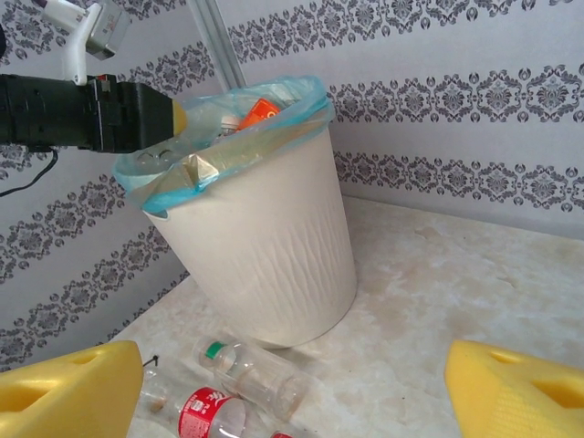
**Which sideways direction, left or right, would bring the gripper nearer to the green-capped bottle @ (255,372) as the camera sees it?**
Left

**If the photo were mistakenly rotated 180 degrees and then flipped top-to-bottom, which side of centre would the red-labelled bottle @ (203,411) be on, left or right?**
Right

